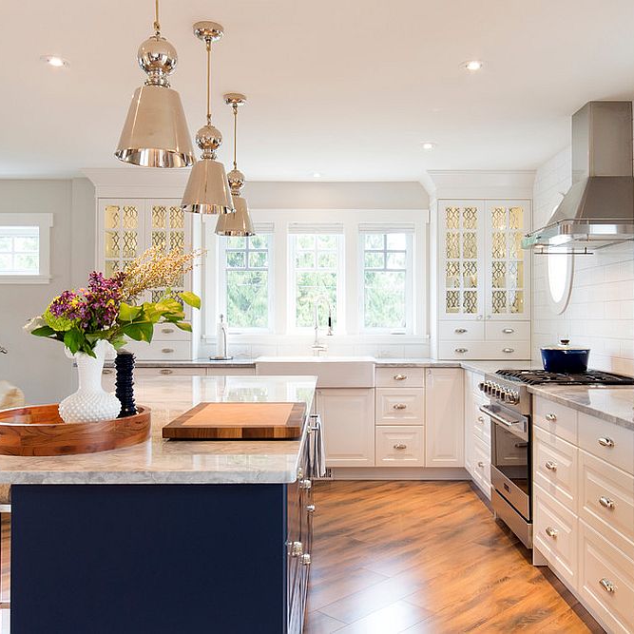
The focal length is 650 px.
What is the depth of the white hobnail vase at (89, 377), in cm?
181.3
